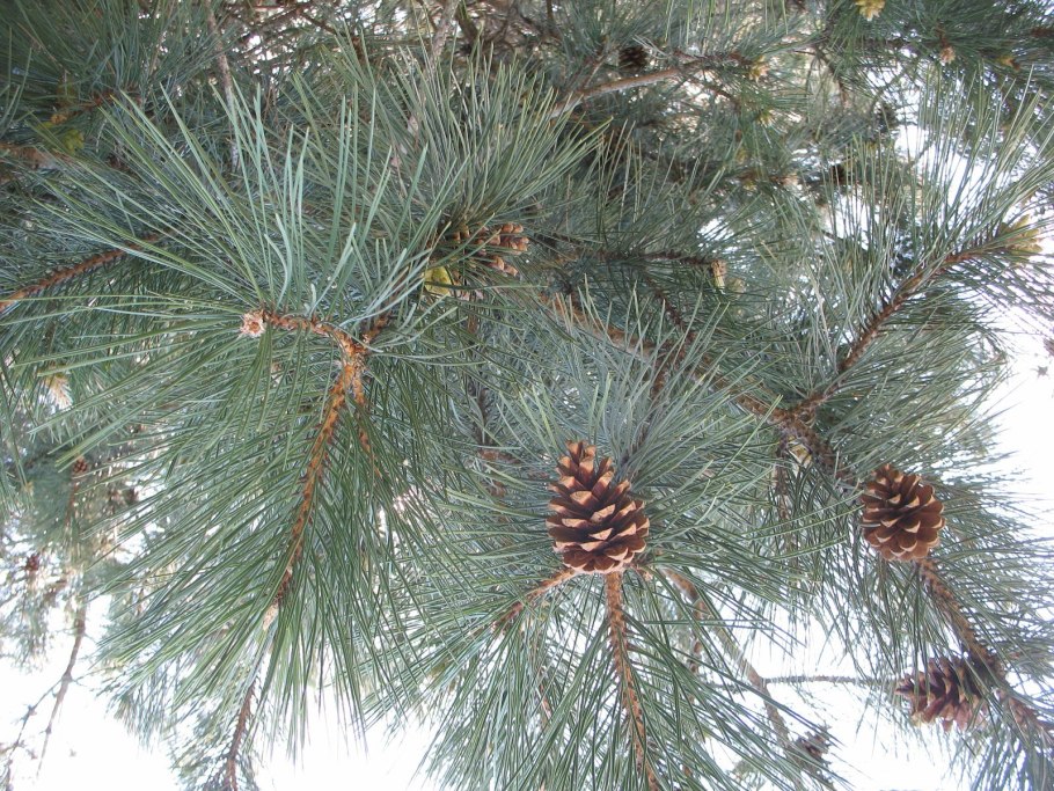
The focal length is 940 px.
Of the pine twig near (328,416) and the brown branch near (715,378), the one with the larger depth is the brown branch.
Width-wise, the mature pine cone near (594,514) comes in at four centimetres.
The longest side of the mature pine cone near (594,514) is approximately six centimetres.
In the real scene, the brown branch near (715,378) and the pine twig near (328,416) are separated by twenty-four centimetres, point to point.
